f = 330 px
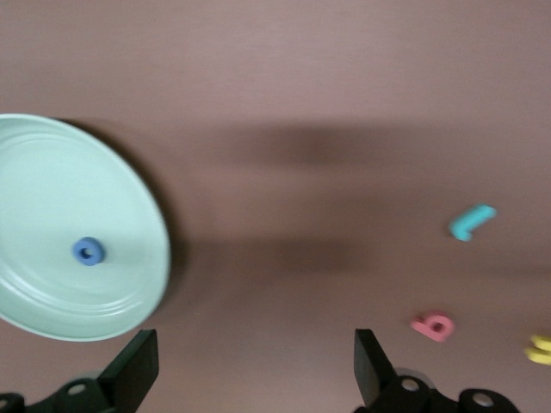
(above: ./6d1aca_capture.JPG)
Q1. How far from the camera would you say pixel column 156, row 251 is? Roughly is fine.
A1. Approximately 275mm.

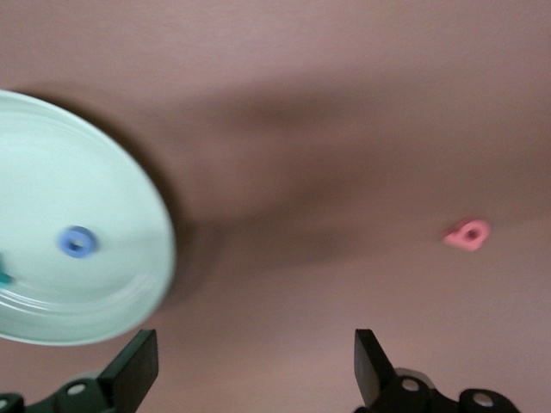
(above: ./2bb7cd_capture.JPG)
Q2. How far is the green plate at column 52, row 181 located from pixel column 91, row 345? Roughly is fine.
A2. Approximately 163mm.

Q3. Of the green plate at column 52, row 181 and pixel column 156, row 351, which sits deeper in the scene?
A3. The green plate at column 52, row 181.

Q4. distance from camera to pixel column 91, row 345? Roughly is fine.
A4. Approximately 306mm.

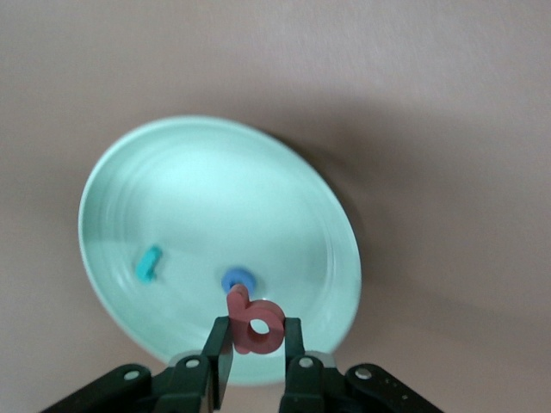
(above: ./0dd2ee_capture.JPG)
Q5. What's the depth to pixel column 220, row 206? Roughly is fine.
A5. Approximately 227mm.

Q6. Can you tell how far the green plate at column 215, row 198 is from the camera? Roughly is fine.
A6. Approximately 225mm.

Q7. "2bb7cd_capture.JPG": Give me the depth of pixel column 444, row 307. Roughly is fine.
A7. Approximately 309mm.

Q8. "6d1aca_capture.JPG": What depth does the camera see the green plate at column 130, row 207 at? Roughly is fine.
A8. Approximately 272mm.

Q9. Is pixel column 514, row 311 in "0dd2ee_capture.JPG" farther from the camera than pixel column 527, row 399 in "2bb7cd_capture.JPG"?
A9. No.

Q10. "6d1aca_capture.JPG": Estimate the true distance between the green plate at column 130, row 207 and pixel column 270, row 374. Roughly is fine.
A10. Approximately 210mm.

